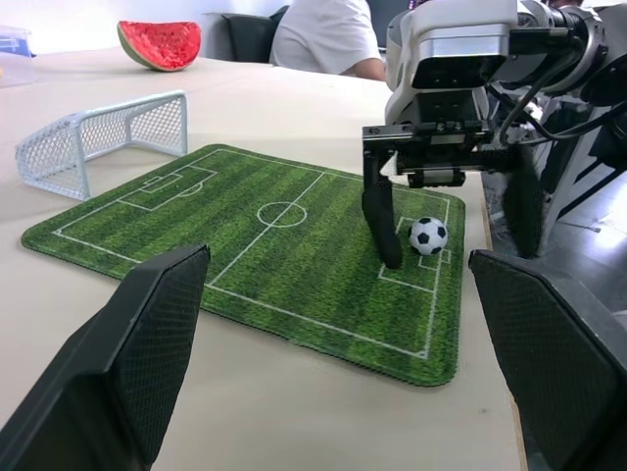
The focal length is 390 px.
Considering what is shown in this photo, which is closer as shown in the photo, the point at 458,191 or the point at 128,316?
the point at 128,316

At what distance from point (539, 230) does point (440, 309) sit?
3.06 inches

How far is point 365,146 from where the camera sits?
0.235 metres

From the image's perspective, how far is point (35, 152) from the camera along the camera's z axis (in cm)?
26.7

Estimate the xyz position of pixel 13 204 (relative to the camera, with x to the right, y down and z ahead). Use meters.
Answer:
(-0.200, -0.021, 0.252)

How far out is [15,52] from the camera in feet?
2.057

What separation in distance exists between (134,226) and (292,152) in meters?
0.191

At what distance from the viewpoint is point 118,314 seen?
0.213ft

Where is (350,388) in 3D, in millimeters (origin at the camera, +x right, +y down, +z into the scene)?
(15, 62, 155)

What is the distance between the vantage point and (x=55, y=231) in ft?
0.737

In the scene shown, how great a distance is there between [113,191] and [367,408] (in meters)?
0.227

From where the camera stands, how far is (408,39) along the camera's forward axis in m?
0.203

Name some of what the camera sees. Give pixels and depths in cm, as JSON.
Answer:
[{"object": "netted goal", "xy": [106, 136], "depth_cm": 34.0}, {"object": "ball", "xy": [428, 235], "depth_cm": 23.6}]

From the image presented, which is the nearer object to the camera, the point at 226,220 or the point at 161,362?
the point at 161,362

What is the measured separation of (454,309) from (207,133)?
0.320 meters

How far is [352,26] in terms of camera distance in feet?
3.219

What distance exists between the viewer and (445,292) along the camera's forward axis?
0.210m

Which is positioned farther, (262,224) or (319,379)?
(262,224)
